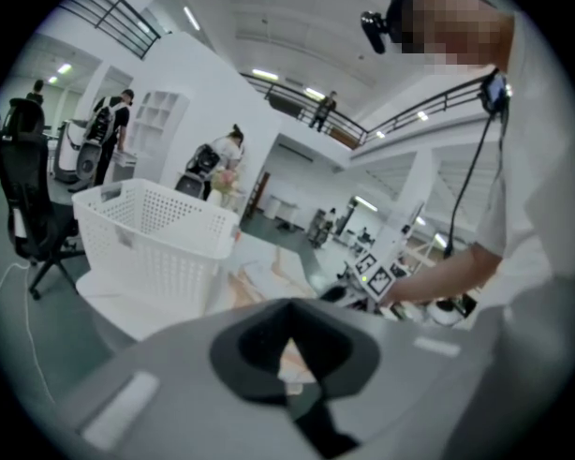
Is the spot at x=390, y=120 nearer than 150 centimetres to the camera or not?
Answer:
No
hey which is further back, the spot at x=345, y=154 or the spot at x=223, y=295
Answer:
The spot at x=345, y=154
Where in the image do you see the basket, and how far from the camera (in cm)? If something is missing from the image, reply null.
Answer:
x=157, y=233, 37.7 centimetres
